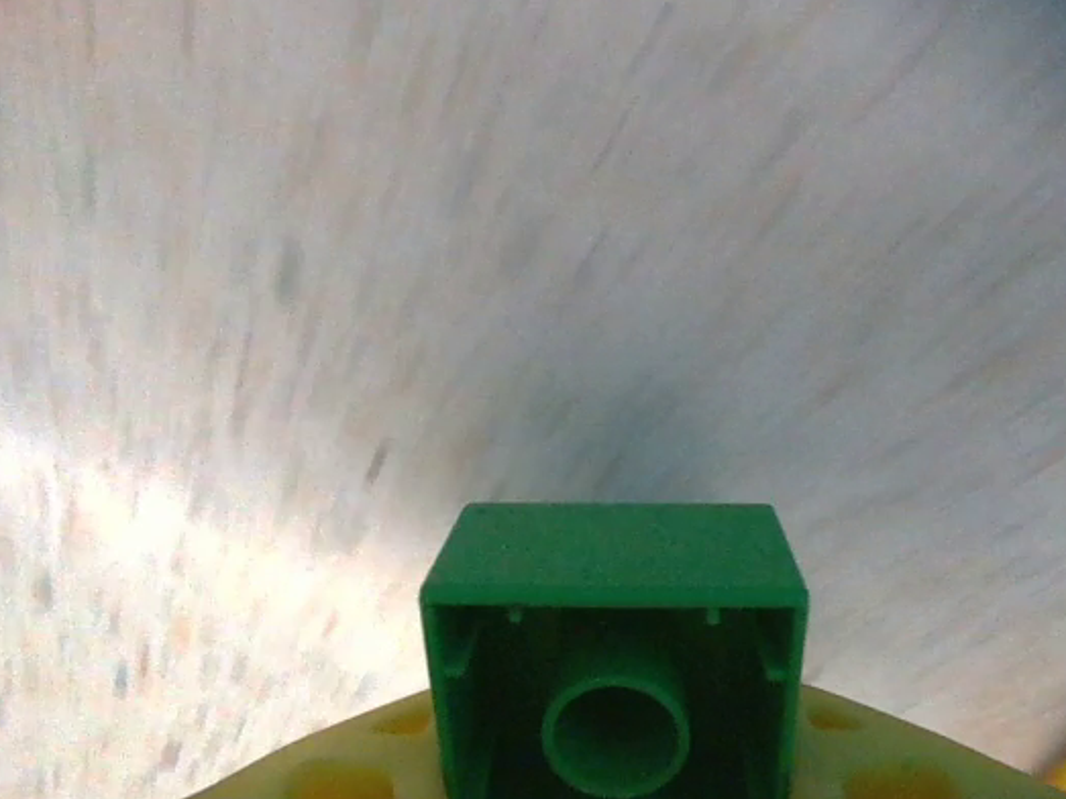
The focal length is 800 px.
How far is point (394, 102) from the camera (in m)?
0.104
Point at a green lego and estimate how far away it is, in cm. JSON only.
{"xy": [614, 645], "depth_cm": 7.0}
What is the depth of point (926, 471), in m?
0.129
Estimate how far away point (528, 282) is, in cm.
11.3
